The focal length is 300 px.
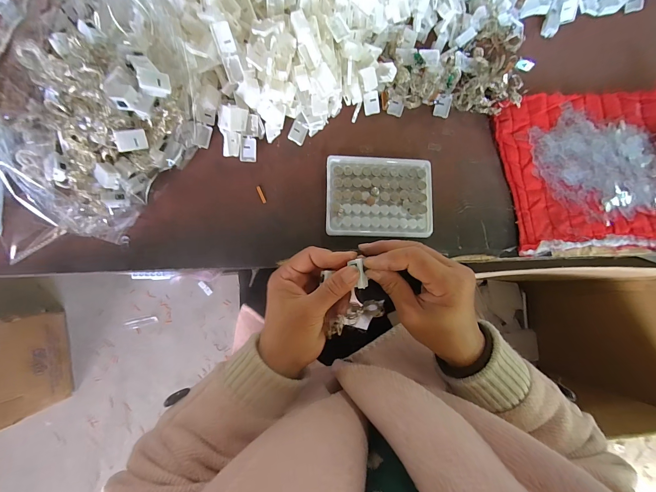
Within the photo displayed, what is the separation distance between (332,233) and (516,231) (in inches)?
9.50

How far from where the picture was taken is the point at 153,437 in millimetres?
292

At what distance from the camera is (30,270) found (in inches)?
13.60

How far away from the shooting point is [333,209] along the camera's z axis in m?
0.365

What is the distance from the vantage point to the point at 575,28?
44.5 centimetres

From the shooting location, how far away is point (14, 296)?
103.2cm

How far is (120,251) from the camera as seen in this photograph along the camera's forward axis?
0.349 meters

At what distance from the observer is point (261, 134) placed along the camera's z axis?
1.224 feet

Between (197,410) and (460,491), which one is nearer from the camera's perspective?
(460,491)

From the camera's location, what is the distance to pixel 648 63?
1.519 ft

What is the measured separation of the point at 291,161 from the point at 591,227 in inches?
15.86

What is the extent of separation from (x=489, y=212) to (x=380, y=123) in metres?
0.185

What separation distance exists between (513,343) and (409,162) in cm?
93.3

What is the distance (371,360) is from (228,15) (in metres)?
0.442

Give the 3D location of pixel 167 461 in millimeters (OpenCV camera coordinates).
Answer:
(-149, 200, 280)

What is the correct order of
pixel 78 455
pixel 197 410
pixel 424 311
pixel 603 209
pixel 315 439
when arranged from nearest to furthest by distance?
pixel 315 439
pixel 424 311
pixel 197 410
pixel 603 209
pixel 78 455

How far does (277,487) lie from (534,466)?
0.172 m

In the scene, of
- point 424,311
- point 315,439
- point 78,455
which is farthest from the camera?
point 78,455

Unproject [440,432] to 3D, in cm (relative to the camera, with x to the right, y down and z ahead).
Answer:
(7.6, 12.6, 20.4)

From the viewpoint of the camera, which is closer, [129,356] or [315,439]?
[315,439]

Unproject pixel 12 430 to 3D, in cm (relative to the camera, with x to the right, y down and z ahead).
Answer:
(-95.2, 55.6, 91.2)

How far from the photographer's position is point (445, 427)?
0.689ft

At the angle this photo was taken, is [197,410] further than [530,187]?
No
